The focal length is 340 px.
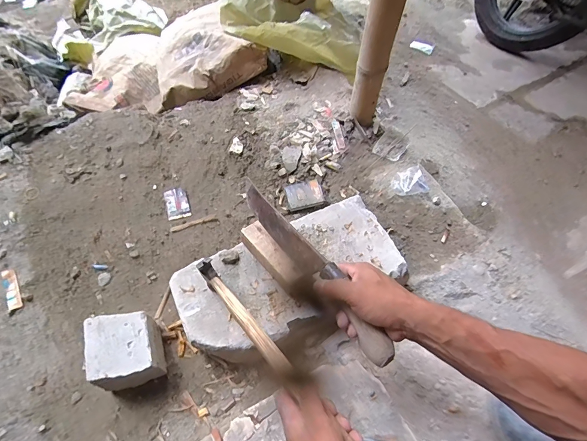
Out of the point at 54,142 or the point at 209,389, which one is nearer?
the point at 209,389

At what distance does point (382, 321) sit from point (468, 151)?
1014 mm

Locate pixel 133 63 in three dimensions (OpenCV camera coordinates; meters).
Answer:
(-0.560, -0.549, 1.182)

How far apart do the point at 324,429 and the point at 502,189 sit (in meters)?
0.998

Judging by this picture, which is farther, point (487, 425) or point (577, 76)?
point (577, 76)

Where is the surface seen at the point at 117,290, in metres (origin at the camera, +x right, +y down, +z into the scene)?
(-0.365, 0.146, 0.701)

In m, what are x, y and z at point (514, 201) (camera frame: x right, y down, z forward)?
(0.680, -0.058, 1.043)

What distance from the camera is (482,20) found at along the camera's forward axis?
167.1 centimetres

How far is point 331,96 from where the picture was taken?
1.081m

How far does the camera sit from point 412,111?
134.3cm

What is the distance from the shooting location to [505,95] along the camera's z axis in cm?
139.9

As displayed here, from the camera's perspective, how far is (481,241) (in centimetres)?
82.2

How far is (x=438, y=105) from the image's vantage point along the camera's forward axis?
4.586 ft

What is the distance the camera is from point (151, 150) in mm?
853

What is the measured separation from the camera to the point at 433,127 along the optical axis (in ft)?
4.226

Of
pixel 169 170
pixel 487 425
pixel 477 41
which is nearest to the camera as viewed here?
pixel 487 425

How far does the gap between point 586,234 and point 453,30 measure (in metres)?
1.315

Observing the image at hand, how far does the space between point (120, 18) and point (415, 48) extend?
142.3 cm

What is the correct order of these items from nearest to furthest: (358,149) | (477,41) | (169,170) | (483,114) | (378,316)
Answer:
(378,316) → (169,170) → (358,149) → (483,114) → (477,41)

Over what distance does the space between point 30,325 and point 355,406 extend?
62.9cm

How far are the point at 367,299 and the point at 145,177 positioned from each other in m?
0.638

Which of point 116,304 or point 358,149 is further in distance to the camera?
point 358,149

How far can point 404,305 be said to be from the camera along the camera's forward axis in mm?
398
